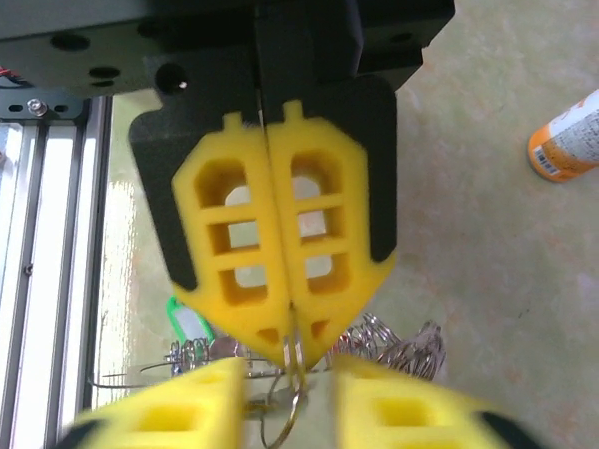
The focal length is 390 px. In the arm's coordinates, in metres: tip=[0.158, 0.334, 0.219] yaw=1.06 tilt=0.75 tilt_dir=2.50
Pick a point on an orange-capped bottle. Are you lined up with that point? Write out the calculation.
Orange-capped bottle: at (562, 148)
Going straight down, the gripper lands at: (289, 374)
Offset right in the image ≈ 0.250 m
Offset up in the image ≈ 0.154 m
Image right, in the arm's axes = (cos(yaw), sin(yaw)) = (cos(1.06), sin(1.06)) = (0.489, 0.872)
Image up, in the arm's axes = (-sin(yaw), cos(yaw)) = (-0.872, 0.489)
Move = offset right × image right + offset up × image up = 0.250 × (0.489, 0.872) + 0.154 × (-0.872, 0.489) = (-0.012, 0.293) m
New position = tip + move = (0.158, 0.334) + (-0.012, 0.293) = (0.146, 0.627) m
Distance to move = √((-0.012)² + 0.293²) = 0.293 m
Lined up (within 0.02 m)? 0.293 ≥ 0.02, so no
